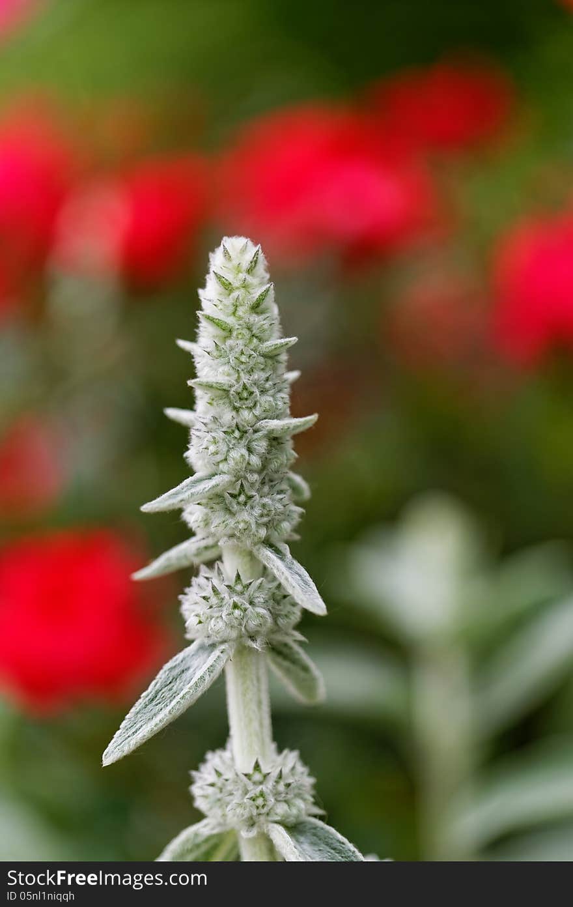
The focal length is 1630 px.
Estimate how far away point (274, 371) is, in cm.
35.1
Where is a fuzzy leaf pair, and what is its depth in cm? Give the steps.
Location: (198, 681)
Edges: (104, 754), (305, 654)
Size in the image = √((305 − 104)² + (754 − 654)²) = 225 px
Real size ≈ 4.8 cm
Depth = focal length × real size / size in the image = 1630 × 4.8 / 225 = 34.8 cm
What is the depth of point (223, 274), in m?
0.355
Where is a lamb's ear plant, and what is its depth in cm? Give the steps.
Location: (239, 581)
Edges: (235, 237), (244, 858)
Size in the image = √((244 − 235)² + (858 − 237)²) = 621 px
Real size ≈ 13.5 cm
Depth = focal length × real size / size in the image = 1630 × 13.5 / 621 = 35.4 cm
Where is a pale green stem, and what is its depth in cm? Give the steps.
Location: (249, 703)
Edges: (238, 548), (258, 861)
Size in the image = √((258 − 238)² + (861 − 548)²) = 314 px
Real size ≈ 6.9 cm
Depth = focal length × real size / size in the image = 1630 × 6.9 / 314 = 35.8 cm
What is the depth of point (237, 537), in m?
0.346
